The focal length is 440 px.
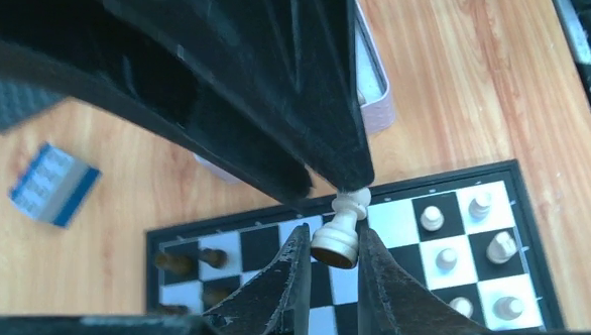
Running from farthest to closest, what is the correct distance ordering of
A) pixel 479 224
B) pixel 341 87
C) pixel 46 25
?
pixel 479 224, pixel 341 87, pixel 46 25

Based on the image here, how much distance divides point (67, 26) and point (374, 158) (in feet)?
0.984

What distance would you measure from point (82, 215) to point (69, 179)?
0.041 metres

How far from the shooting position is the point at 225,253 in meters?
0.360

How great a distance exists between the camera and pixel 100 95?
0.388ft

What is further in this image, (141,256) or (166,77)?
(141,256)

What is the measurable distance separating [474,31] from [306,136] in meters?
0.343

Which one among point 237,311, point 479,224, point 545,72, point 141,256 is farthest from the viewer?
point 141,256

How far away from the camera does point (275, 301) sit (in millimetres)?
85

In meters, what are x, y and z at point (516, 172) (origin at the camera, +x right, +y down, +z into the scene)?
(0.169, 0.003, 0.317)

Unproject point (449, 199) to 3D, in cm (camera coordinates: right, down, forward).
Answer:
(11.9, 2.5, 32.6)

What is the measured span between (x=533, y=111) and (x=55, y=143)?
47.0 centimetres

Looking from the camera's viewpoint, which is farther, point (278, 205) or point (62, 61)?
point (278, 205)

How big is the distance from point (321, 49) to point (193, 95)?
38mm

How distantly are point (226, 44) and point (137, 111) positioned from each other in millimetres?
38

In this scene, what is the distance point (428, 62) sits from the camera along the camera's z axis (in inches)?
15.56

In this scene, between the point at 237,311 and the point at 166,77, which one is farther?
the point at 166,77

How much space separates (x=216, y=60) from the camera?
9.9 cm

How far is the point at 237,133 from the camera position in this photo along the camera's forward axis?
13.5cm

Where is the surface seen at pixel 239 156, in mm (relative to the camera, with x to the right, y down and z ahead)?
(-16, -3, 135)

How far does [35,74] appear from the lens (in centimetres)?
11.1

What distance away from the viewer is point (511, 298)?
0.284 meters

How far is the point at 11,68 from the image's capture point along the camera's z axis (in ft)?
0.355
